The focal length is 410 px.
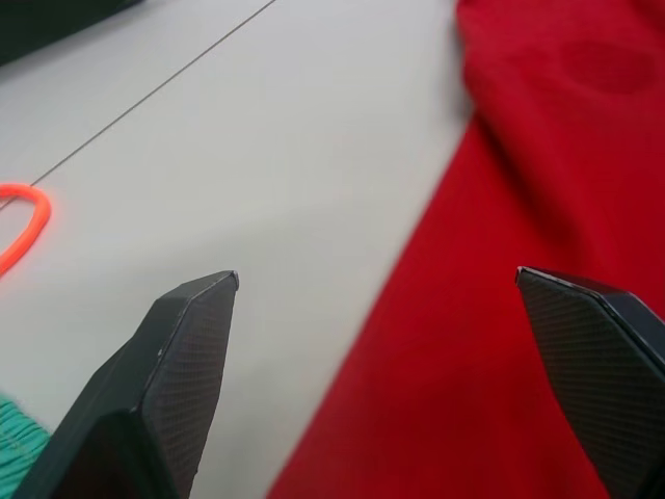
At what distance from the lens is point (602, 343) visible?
0.068m

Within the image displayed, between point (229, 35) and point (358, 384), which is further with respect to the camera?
point (229, 35)

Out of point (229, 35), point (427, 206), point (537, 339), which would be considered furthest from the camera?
point (229, 35)

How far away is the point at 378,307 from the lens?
13.7 cm

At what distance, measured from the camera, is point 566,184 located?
15.2 cm

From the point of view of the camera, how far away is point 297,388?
12.1cm

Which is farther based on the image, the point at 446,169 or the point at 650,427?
the point at 446,169

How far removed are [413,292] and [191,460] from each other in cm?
8.9

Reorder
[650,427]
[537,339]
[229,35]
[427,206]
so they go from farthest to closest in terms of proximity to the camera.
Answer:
[229,35]
[427,206]
[537,339]
[650,427]

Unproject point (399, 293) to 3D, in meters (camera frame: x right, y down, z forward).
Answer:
(0.023, 0.015, 0.139)

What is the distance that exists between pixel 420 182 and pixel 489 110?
0.172 ft

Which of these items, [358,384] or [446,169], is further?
[446,169]

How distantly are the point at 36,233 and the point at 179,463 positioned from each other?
0.167 meters

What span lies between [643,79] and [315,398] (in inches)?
8.31

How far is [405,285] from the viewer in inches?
5.53

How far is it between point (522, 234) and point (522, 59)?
11.6 centimetres

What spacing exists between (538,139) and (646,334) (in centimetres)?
12.8

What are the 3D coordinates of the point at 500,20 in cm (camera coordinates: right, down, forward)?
(10.0, -13.6, 24.1)

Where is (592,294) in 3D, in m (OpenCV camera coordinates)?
(0.045, 0.008, 0.071)

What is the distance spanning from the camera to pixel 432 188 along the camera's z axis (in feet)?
0.548

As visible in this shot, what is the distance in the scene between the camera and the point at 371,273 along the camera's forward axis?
0.481ft

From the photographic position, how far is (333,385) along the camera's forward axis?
120mm

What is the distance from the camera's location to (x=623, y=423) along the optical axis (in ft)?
0.208
